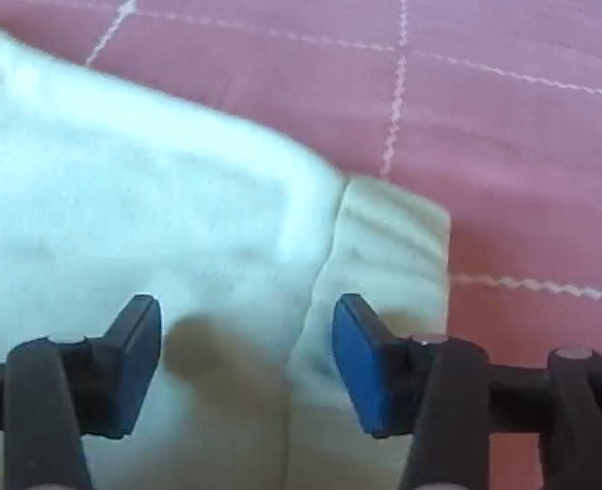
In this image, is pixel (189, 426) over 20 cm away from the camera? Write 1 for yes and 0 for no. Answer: 0
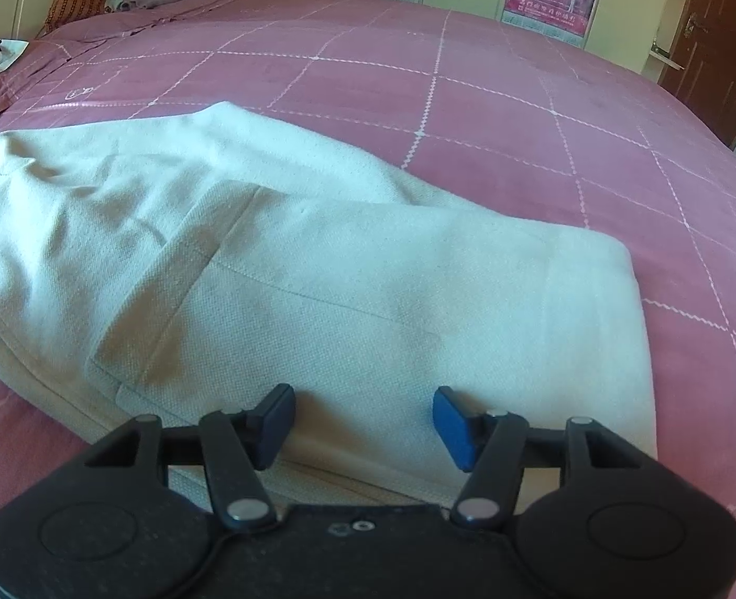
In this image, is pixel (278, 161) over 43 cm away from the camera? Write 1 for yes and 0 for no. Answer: 0
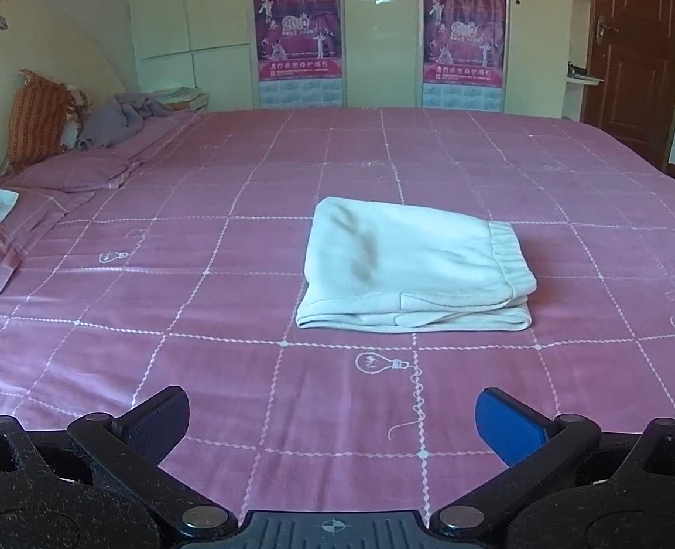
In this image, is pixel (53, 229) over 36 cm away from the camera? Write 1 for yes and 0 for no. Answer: 1
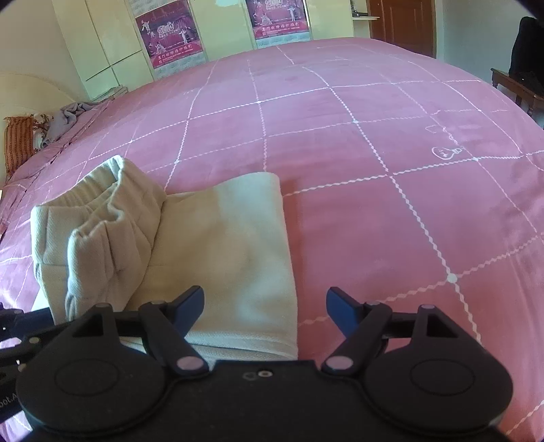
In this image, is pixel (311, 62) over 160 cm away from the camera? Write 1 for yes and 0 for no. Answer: 0
